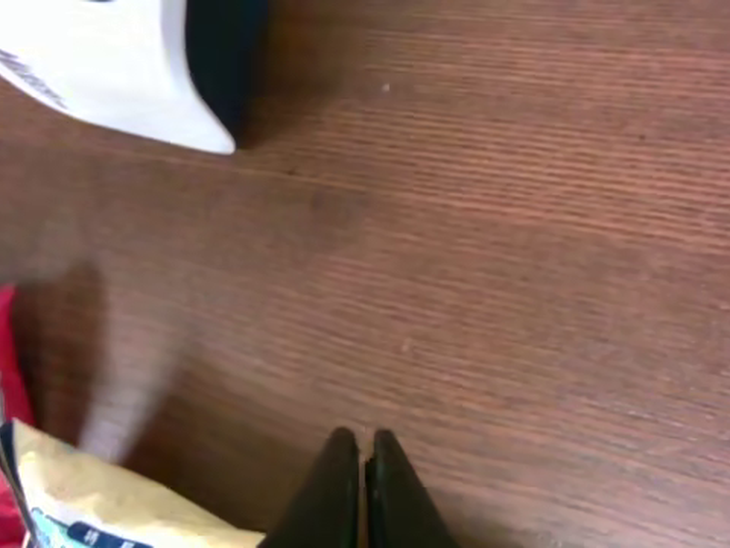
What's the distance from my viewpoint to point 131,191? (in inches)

About 7.9 in

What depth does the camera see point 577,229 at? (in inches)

About 6.6 in

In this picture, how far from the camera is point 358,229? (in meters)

About 0.182 m

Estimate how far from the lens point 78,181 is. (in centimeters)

About 20.7 cm

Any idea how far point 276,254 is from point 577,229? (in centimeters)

About 10.8 cm

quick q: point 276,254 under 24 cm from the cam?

Yes

